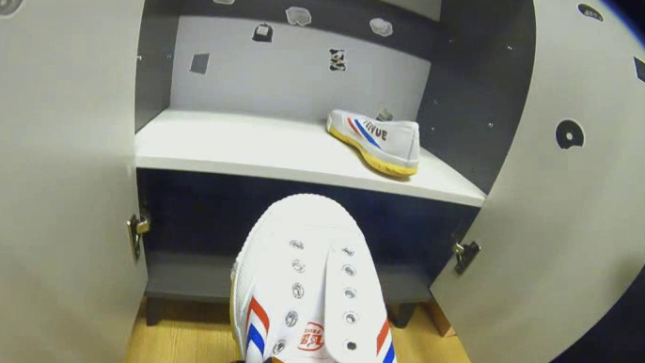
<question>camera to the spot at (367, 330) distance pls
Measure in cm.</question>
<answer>14.0</answer>
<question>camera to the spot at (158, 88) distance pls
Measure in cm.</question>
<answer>38.6</answer>
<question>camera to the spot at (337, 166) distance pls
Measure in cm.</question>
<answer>32.4</answer>
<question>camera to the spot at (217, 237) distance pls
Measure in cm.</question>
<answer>44.2</answer>
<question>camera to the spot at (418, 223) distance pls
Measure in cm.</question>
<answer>51.9</answer>
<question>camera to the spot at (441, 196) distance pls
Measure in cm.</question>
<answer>35.1</answer>
